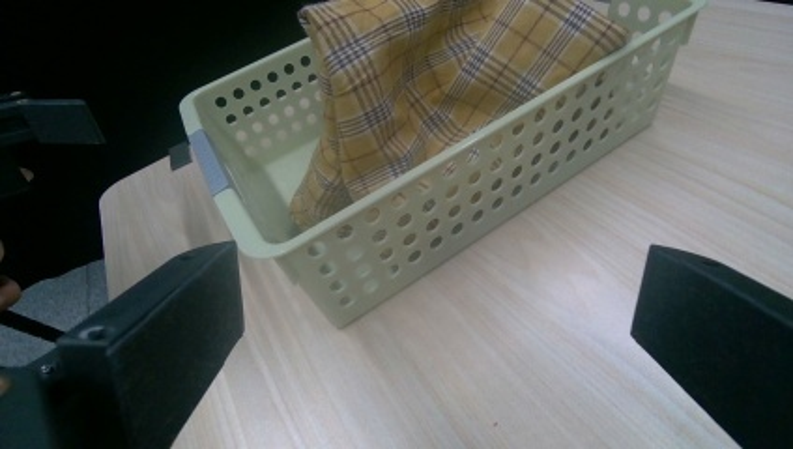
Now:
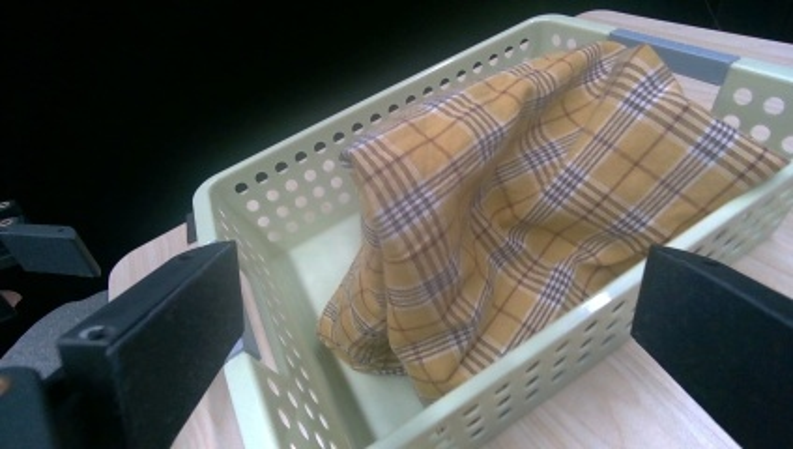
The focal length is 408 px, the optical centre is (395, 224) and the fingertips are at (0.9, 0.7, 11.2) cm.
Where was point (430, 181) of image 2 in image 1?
[365, 35]
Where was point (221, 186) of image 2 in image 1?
[204, 98]
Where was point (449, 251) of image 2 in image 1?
[383, 94]
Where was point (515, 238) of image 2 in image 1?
[443, 110]
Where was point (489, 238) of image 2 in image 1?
[421, 107]
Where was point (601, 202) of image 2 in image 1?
[502, 72]
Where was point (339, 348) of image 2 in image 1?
[307, 215]
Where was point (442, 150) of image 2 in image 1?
[375, 16]
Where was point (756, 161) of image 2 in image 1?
[606, 30]
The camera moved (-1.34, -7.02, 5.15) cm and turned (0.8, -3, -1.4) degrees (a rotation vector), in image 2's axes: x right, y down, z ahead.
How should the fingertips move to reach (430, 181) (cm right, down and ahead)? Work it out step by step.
In image 1: (365, 35)
Lens distortion: small
Without the rotation = (365, 35) rotated by (-0.8, 3, 1.4) degrees = (391, 42)
Shift in y = 42 - 181 = -139 px
Pixels from centre = 42 - 224 = -182 px
Depth = (focal length * move down - pixels from centre * move ahead) / shift = (408 * (-7.02) - (-182) * 5.15) / (-139) = (-2864.16 - (-937.3)) / (-139) = -1926.86 / (-139) = 13.9 cm
Right of the camera = (x - centre x) * depth / focal length = (430 - 395) * 13.9 / 408 = 1.2 cm
Down from the camera = (y - centre y) * depth / focal length = (181 - 224) * 13.9 / 408 = -1.5 cm
From the fingertips = (right, down, depth) - fingertips = (1.2, -1.5, 13.9) - (0.9, 0.7, 11.2) = (0.3, -2.2, 2.7) cm
Between the fingers? no
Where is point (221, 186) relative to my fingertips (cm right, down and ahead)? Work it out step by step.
In image 1: (204, 98)
Lens distortion: small
Without the rotation = (204, 98) rotated by (-0.8, 3, 1.4) degrees = (233, 103)
Shift in y = 103 - 186 = -83 px
Pixels from centre = 103 - 224 = -121 px
Depth = (focal length * move down - pixels from centre * move ahead) / shift = (408 * (-7.02) - (-121) * 5.15) / (-83) = (-2864.16 - (-623.15)) / (-83) = -2241.01 / (-83) = 27.0 cm
Right of the camera = (x - centre x) * depth / focal length = (221 - 395) * 27.0 / 408 = -11.5 cm
Down from the camera = (y - centre y) * depth / focal length = (186 - 224) * 27.0 / 408 = -2.5 cm
From the fingertips = (right, down, depth) - fingertips = (-11.5, -2.5, 27.0) - (0.9, 0.7, 11.2) = (-12.4, -3.2, 15.8) cm
Between the fingers? no
